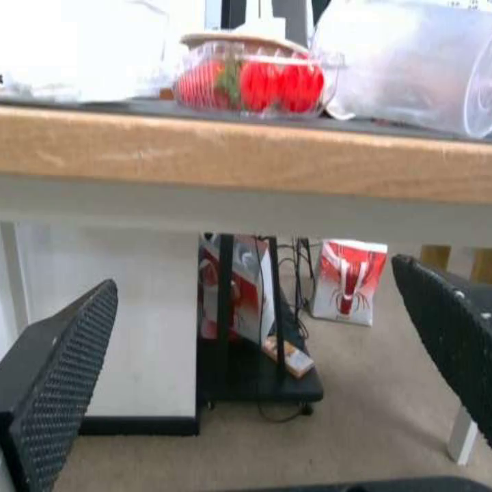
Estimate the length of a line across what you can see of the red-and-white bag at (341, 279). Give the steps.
Physical span ≈ 26.9 cm
Edge pixels: (315, 275), (376, 285)
Span in the image = √((376 − 315)² + (285 − 275)²) = 62 px
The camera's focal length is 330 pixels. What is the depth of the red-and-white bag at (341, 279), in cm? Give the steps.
Distance from the camera = focal length × physical span ÷ span in the image = 330 × 26.9 ÷ 62 = 143.2 cm
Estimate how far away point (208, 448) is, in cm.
95.9
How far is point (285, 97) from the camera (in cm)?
20.6
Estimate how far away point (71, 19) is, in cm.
36.6
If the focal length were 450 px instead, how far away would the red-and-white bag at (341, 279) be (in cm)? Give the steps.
Distance from the camera = focal length × physical span ÷ span in the image = 450 × 26.9 ÷ 62 = 195.2 cm
